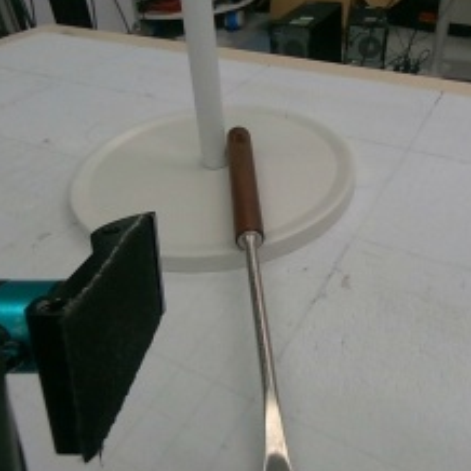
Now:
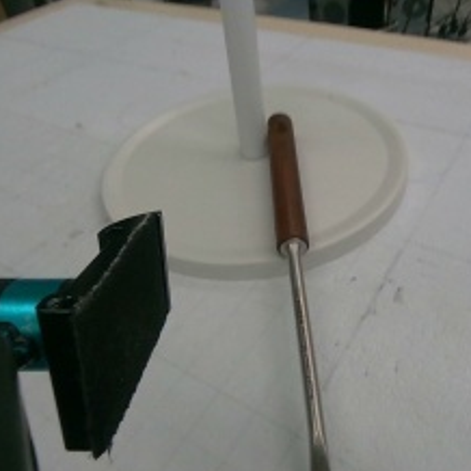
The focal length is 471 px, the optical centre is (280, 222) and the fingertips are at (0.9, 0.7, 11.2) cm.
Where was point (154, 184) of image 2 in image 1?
[121, 191]
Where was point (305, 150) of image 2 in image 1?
[262, 159]
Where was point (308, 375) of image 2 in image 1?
[263, 350]
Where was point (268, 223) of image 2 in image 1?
[228, 221]
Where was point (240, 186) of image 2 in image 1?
[202, 191]
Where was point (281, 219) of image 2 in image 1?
[239, 216]
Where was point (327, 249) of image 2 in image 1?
[281, 244]
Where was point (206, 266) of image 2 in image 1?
[169, 259]
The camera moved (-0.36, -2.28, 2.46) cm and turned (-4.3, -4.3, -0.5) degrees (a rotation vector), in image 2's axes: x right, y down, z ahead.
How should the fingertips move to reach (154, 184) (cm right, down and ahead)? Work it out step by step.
In image 1: (121, 191)
Lens distortion: small
With the camera's turn undone = (121, 191) rotated by (4.3, 4.3, 0.5) degrees = (159, 155)
Parallax in y = 155 - 184 = -29 px
Pixels from centre = 155 - 222 = -67 px
Depth = (focal length × move down - pixels from centre × move ahead) / parallax = (471 × (-2.28) - (-67) × 2.46) / (-29) = (-1073.88 - (-164.82)) / (-29) = -909.06 / (-29) = 31.3 cm
Right of the camera = (x - centre x) × depth / focal length = (154 - 280) × 31.3 / 471 = -8.4 cm
Down from the camera = (y - centre y) × depth / focal length = (184 - 222) × 31.3 / 471 = -2.5 cm
Offset = (right, down, depth) - fingertips = (-8.4, -2.5, 31.3) - (0.9, 0.7, 11.2) = (-9.3, -3.2, 20.1) cm
Between the fingers? no
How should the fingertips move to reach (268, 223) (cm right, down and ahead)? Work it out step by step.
In image 1: (228, 221)
Lens distortion: small
With the camera's turn undone = (228, 221) rotated by (4.3, 4.3, 0.5) degrees = (264, 185)
Parallax in y = 185 - 223 = -38 px
Pixels from centre = 185 - 222 = -37 px
Depth = (focal length × move down - pixels from centre × move ahead) / parallax = (471 × (-2.28) - (-37) × 2.46) / (-38) = (-1073.88 - (-91.02)) / (-38) = -982.86 / (-38) = 25.9 cm
Right of the camera = (x - centre x) × depth / focal length = (268 - 280) × 25.9 / 471 = -0.7 cm
Down from the camera = (y - centre y) × depth / focal length = (223 - 222) × 25.9 / 471 = 0.1 cm
Offset = (right, down, depth) - fingertips = (-0.7, 0.1, 25.9) - (0.9, 0.7, 11.2) = (-1.6, -0.6, 14.7) cm
Between the fingers? no
